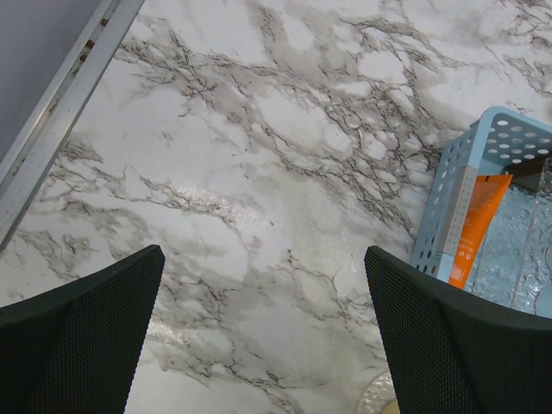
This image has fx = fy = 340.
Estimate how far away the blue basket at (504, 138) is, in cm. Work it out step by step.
Real size ≈ 16.4 cm
Edge pixels: (412, 256), (524, 116)
Size in pixels = √((524 - 412)² + (256 - 116)²) = 179 px
Distance from the camera = focal length × real size / size in pixels = 340 × 16.4 / 179 = 31.2 cm
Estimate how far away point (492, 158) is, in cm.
37.1
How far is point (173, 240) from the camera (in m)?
0.331
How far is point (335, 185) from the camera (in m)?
0.358
